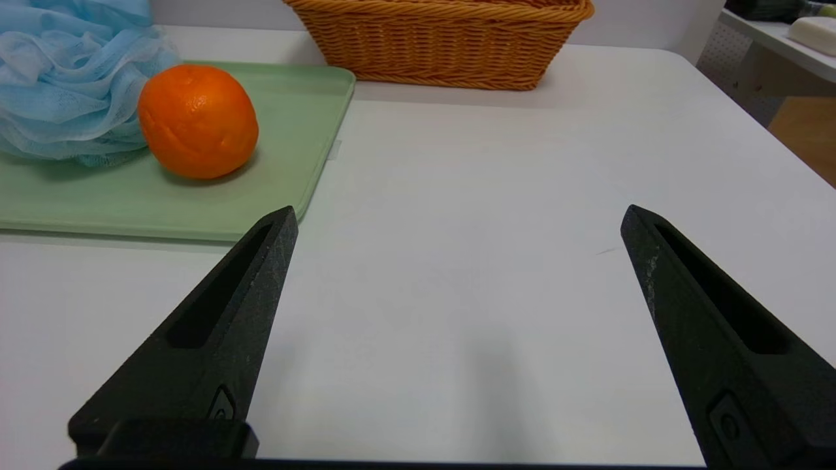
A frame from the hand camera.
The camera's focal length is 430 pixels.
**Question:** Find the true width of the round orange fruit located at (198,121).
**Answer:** 7.2 cm

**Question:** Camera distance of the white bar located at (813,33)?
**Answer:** 58.1 cm

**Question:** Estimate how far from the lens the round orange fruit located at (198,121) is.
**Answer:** 26.6 cm

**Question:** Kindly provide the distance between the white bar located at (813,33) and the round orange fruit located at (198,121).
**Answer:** 77.9 cm

